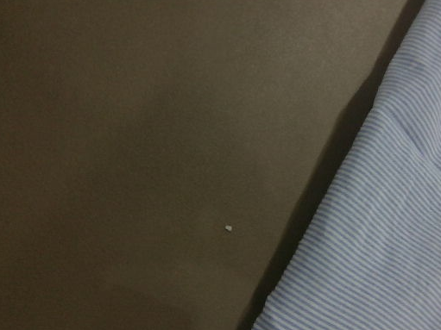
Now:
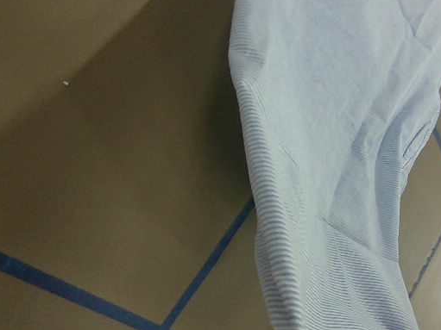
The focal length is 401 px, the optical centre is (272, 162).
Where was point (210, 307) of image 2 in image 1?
out of view
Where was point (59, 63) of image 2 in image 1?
[220, 197]
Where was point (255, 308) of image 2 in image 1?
out of view
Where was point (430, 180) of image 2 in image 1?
out of view
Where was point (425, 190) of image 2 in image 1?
out of view
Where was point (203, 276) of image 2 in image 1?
out of view
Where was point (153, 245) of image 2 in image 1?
out of view
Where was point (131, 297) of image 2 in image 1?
out of view
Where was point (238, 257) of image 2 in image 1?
out of view
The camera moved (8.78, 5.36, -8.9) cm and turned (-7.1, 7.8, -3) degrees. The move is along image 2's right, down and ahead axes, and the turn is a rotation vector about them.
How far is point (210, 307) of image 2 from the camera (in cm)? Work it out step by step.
Match in image 1: out of view, so can't triangulate
Depth by eye ≈ 36.4 cm
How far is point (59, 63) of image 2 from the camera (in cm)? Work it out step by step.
Match in image 1: (220, 197)
Lens distortion: small
Corrected for the turn = (220, 197) rotated by (7.1, -7.8, 3) degrees = (163, 143)
Parallax in x = 163 - 59 = 104 px
Pixels from centre = 163 - 272 = -109 px
Depth = (focal length * move right - pixels from centre * move ahead) / parallax = (401 * 8.78 - (-109) * (-8.9)) / 104 = (3520.78 - 970.1) / 104 = 2550.68 / 104 = 24.5 cm
